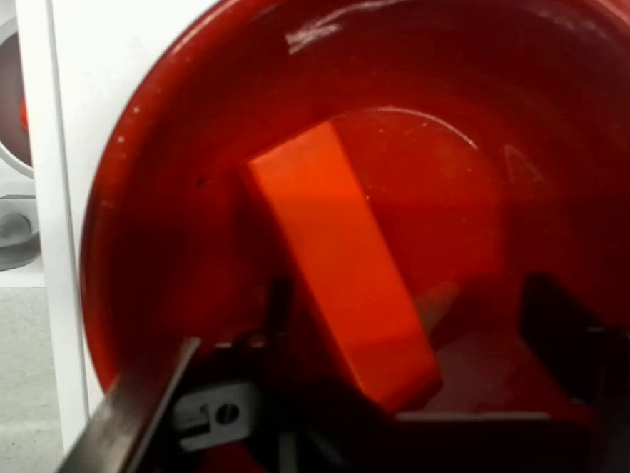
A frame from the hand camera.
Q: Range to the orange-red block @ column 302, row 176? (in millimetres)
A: Around 142 mm.
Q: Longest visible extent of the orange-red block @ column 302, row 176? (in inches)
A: I'd guess 3.3 in.
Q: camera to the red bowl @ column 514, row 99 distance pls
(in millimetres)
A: 141 mm or so.
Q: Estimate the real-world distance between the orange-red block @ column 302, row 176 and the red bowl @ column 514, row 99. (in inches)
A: roughly 2.4 in
